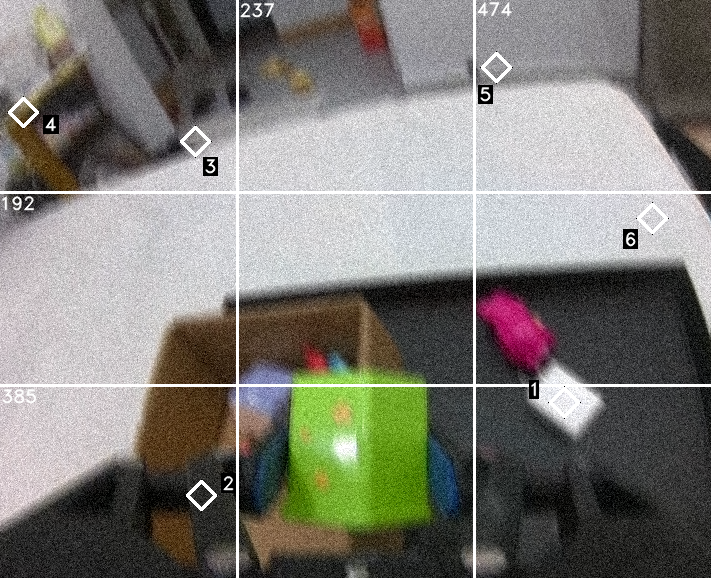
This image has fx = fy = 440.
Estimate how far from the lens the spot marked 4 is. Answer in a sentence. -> From the viewpoint of this photo, the spot marked 4 is 71.0 centimetres away.
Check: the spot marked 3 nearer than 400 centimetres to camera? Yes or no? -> yes
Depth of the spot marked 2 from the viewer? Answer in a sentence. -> From the viewpoint of this photo, the spot marked 2 is 7.6 centimetres away.
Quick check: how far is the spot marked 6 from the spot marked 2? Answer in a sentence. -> A string stretched from the spot marked 6 to the spot marked 2 would measure 45.3 centimetres.
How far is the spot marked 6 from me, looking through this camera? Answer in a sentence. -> The spot marked 6 appears at a camera distance of 36.4 centimetres.
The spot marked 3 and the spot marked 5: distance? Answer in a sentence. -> Between the spot marked 3 and the spot marked 5, the distance is 129.0 centimetres.
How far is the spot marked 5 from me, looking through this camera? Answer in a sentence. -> Measured from the camera, the spot marked 5 is 139.1 centimetres away.
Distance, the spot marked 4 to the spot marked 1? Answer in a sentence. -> Measured point to point, the spot marked 4 and the spot marked 1 are 110.1 centimetres apart.
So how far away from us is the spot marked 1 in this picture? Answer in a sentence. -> The image puts the spot marked 1 at a depth of 26.7 centimetres.
